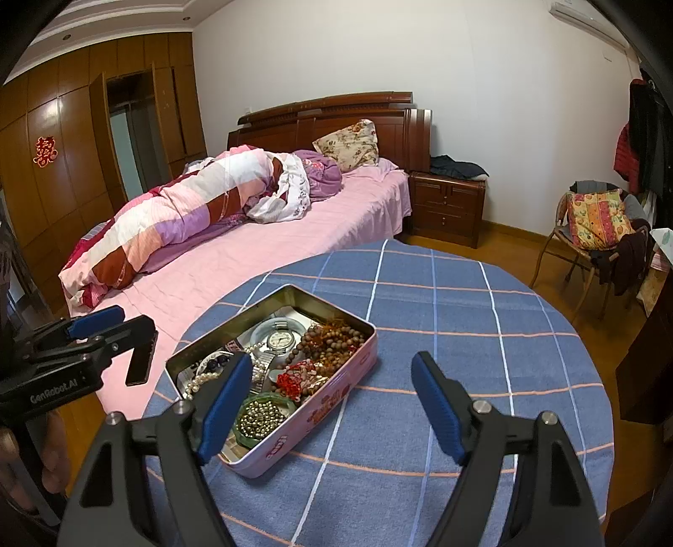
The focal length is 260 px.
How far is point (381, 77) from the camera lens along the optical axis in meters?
1.50

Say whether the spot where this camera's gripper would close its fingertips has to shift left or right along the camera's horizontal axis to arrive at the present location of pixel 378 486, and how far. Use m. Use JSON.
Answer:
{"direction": "right", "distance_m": 0.042}

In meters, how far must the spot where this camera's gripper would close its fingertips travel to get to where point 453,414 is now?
0.07

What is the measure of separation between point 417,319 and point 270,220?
0.88m

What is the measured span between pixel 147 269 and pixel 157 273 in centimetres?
5.7

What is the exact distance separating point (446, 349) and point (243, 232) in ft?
3.05

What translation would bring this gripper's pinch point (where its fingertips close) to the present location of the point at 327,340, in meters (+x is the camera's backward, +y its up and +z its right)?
(-0.164, -0.023, -0.002)

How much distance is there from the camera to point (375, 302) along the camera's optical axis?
0.36 m

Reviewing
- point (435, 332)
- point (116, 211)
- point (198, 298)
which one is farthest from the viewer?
point (116, 211)

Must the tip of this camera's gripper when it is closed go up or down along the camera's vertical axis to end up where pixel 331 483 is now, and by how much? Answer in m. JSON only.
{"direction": "down", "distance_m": 0.134}

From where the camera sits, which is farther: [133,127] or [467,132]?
[133,127]

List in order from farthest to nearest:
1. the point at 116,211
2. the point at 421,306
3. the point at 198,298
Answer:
1. the point at 116,211
2. the point at 198,298
3. the point at 421,306

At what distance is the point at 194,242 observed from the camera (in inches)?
37.06

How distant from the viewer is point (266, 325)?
327mm

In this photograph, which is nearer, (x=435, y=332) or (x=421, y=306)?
(x=435, y=332)

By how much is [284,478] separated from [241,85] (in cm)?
312.0

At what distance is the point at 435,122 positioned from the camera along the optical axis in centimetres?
155.4

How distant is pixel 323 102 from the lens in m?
1.73

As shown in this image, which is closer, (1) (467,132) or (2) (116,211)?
(1) (467,132)

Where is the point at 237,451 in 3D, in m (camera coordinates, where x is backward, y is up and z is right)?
(-0.199, -0.156, -0.086)

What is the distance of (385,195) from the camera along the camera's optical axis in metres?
1.30

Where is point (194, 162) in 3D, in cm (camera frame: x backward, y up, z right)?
(-143.3, 85.0, -90.6)

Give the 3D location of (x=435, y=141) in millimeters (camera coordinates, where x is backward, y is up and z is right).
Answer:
(-1649, 1138, 839)

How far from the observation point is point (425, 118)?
4.686 feet

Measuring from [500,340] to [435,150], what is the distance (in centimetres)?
192.9

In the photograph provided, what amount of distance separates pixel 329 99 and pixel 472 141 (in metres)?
1.18

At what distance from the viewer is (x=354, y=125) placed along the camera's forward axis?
160.4cm
